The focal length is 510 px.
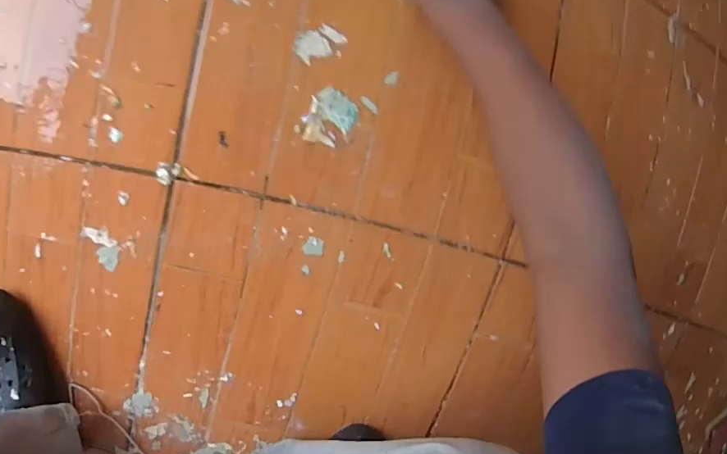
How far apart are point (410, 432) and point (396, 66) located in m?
0.469

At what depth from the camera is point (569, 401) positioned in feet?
0.875

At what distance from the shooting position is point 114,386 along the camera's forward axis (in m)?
0.570

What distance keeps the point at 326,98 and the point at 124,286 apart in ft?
1.048

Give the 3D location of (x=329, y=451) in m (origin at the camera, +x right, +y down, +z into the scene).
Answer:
(-0.026, 0.224, 0.474)

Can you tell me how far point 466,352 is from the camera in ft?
2.112

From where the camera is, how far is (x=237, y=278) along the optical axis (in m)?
0.564

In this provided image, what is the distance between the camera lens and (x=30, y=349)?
0.497 m

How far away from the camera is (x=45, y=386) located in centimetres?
51.1

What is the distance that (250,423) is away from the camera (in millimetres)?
613

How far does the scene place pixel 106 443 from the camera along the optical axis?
1.919 ft

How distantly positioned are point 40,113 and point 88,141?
7.0 cm

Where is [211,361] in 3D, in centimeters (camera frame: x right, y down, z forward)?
(-18.4, 16.6, 58.4)

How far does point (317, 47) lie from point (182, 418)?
48.9 centimetres

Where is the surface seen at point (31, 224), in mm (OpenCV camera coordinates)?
(-383, -11, 501)

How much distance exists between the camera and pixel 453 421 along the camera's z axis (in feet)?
2.205
